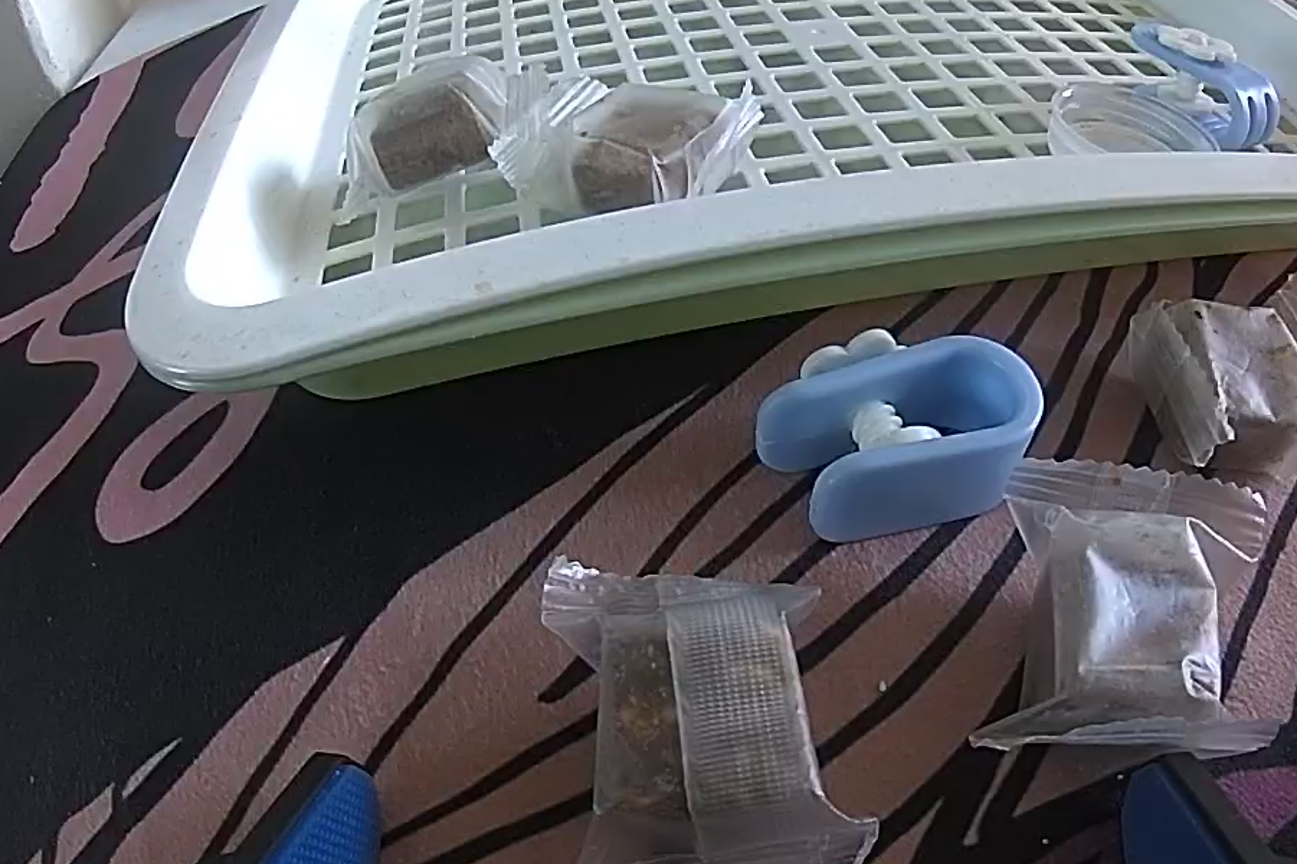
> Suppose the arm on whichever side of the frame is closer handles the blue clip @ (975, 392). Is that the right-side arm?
yes
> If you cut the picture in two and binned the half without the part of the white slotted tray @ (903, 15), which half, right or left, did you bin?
left
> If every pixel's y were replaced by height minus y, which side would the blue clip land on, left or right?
right
